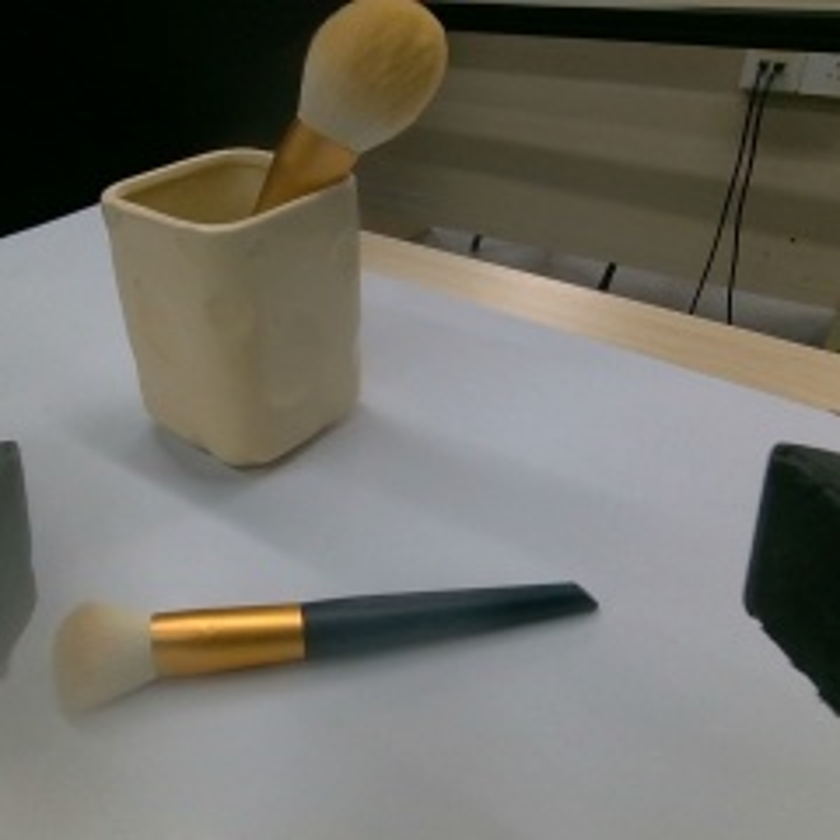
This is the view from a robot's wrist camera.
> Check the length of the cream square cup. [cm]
13.6cm
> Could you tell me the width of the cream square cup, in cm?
9.7cm
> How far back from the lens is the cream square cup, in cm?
26.6cm
